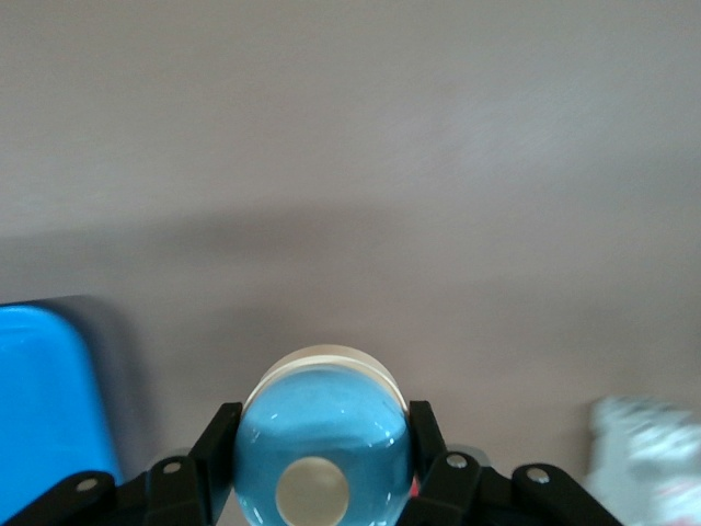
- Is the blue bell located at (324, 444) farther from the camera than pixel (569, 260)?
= No.
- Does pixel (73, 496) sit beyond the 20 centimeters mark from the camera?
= No.
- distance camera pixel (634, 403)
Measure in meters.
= 0.273
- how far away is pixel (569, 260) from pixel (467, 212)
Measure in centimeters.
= 7.5
